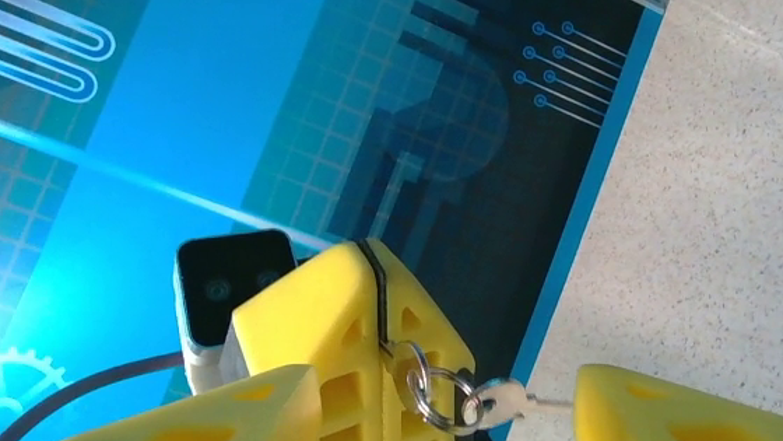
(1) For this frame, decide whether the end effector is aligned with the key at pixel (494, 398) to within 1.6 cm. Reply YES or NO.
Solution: NO
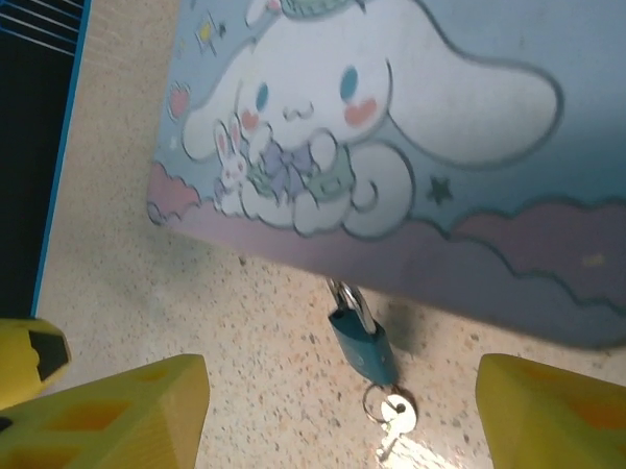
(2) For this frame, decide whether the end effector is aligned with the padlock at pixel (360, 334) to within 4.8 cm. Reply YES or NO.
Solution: YES
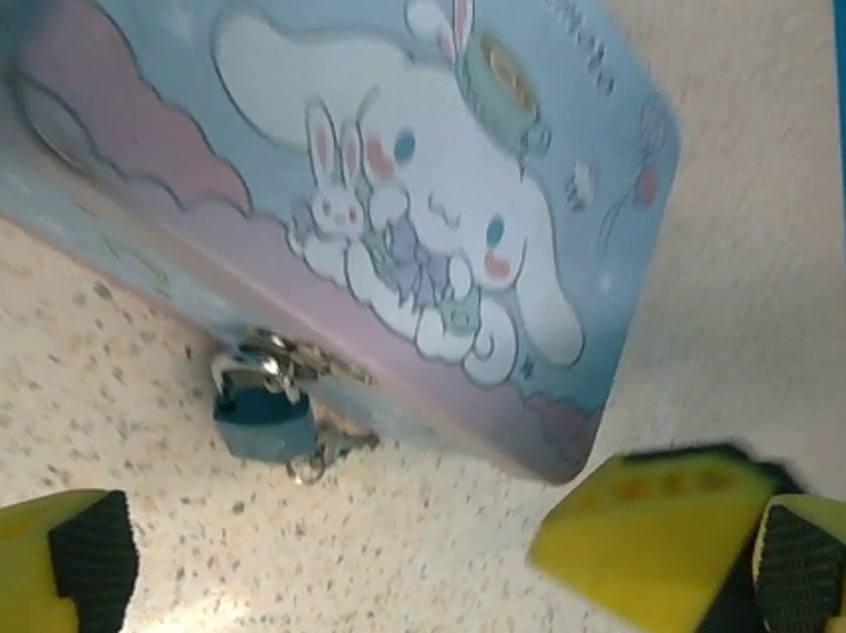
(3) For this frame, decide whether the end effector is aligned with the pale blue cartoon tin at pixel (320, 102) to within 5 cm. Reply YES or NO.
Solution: YES
